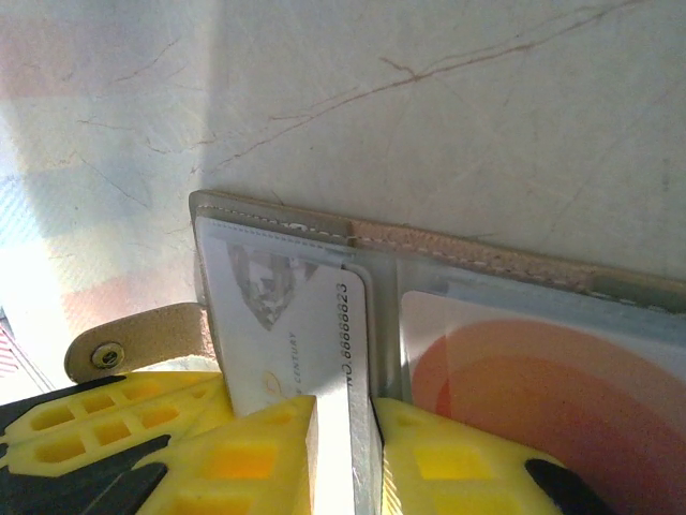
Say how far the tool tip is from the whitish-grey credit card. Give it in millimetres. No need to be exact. ~26 mm
